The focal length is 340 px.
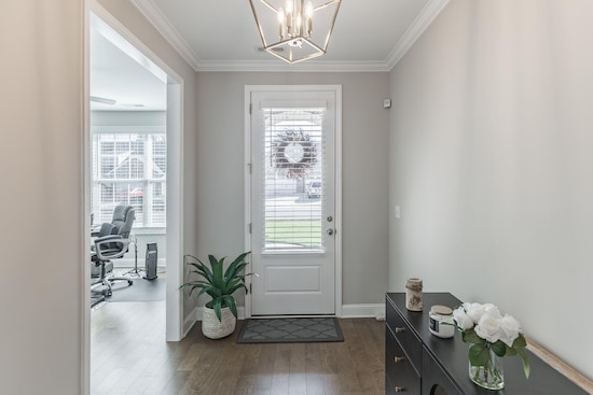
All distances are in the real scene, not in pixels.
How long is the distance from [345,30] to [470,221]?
1.84 meters

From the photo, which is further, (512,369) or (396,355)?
(396,355)

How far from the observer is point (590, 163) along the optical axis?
3.60 feet

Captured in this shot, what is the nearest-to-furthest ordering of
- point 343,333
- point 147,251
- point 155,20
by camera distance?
point 155,20, point 343,333, point 147,251

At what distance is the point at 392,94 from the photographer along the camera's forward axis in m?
3.45

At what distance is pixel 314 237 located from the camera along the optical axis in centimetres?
359

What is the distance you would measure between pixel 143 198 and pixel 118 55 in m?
3.18

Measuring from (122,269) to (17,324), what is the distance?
199 inches

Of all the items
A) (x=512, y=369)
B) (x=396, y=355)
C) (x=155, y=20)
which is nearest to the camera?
(x=512, y=369)

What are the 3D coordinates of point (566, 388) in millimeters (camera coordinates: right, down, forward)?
(843, 596, 1033)

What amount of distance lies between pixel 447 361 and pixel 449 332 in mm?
196

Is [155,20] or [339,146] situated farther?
[339,146]

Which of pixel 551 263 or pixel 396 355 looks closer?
pixel 551 263

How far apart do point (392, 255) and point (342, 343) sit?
1026 mm

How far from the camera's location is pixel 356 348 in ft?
9.57

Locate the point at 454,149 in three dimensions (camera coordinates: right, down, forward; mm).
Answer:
(990, -303, 2108)

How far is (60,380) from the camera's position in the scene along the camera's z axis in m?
1.57

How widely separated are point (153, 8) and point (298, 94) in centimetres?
156

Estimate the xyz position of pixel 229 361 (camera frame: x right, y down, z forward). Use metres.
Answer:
(-0.54, 1.33, 2.72)

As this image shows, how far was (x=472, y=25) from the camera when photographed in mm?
1881

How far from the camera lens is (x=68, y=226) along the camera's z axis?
1.61 metres

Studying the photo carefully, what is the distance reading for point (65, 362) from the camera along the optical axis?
5.23 feet

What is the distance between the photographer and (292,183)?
3.56m
